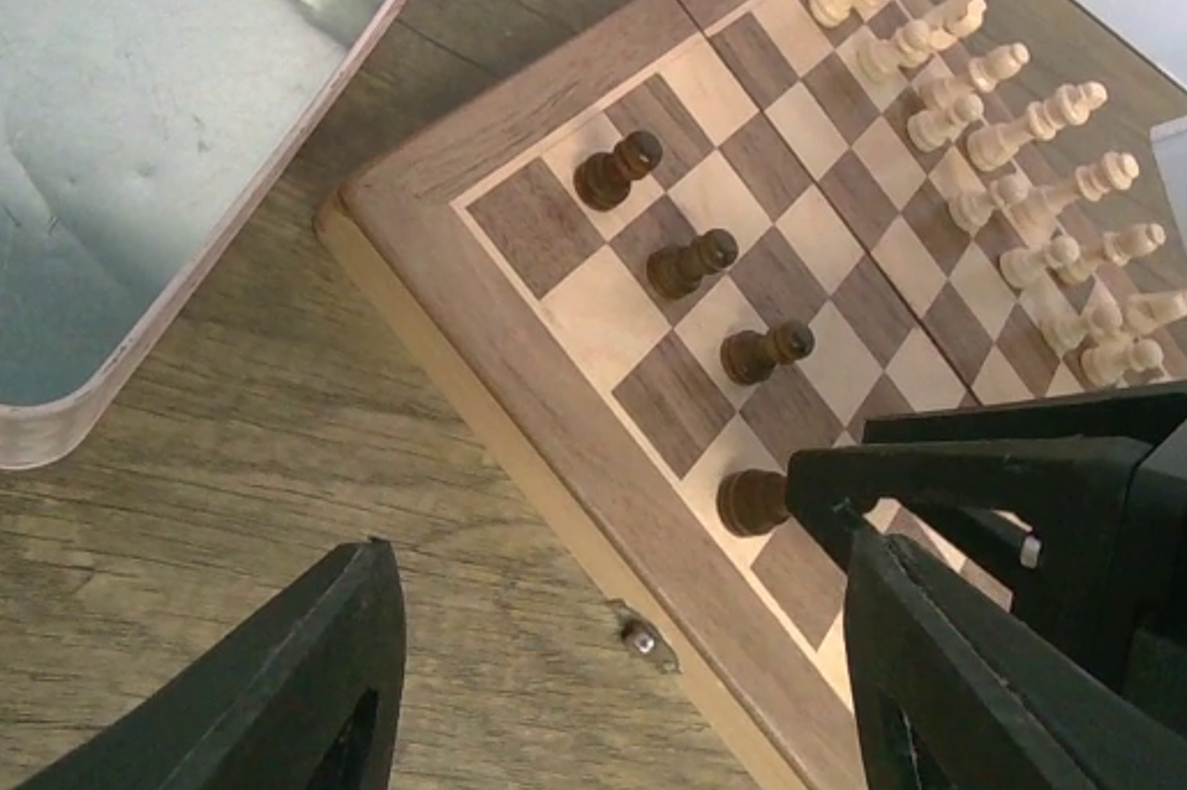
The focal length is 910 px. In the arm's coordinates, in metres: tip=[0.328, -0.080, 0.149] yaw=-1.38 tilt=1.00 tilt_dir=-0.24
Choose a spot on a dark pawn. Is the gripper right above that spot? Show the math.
Dark pawn: at (603, 179)
Going straight down, the gripper lands at: (293, 640)
Error right in the image ~ 0.057 m
Error up in the image ~ 0.116 m
Image right, in the arm's axes = (cos(yaw), sin(yaw)) = (cos(-1.38), sin(-1.38)) = (0.190, -0.982)
Image up, in the arm's axes = (-sin(yaw), cos(yaw)) = (0.982, 0.190)
Move = error right * image right + error up * image up = 0.057 * (0.190, -0.982) + 0.116 * (0.982, 0.190) = (0.125, -0.034) m
New position = tip + move = (0.328, -0.080) + (0.125, -0.034) = (0.453, -0.114) m
Distance to move = sqrt(0.125**2 + (-0.034)**2) = 0.130 m
Lined up (within 0.02 m)? 0.130 >= 0.02, so no
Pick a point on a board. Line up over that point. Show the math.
Board: at (590, 382)
Going straight down, the gripper lands at: (293, 640)
Error right in the image ~ 0.061 m
Error up in the image ~ 0.063 m
Image right, in the arm's axes = (cos(yaw), sin(yaw)) = (cos(-1.38), sin(-1.38)) = (0.190, -0.982)
Image up, in the arm's axes = (-sin(yaw), cos(yaw)) = (0.982, 0.190)
Move = error right * image right + error up * image up = 0.061 * (0.190, -0.982) + 0.063 * (0.982, 0.190) = (0.073, -0.048) m
New position = tip + move = (0.328, -0.080) + (0.073, -0.048) = (0.401, -0.128) m
Distance to move = sqrt(0.073**2 + (-0.048)**2) = 0.087 m
Lined up to begin with (within 0.02 m)? 0.087 >= 0.02, so no
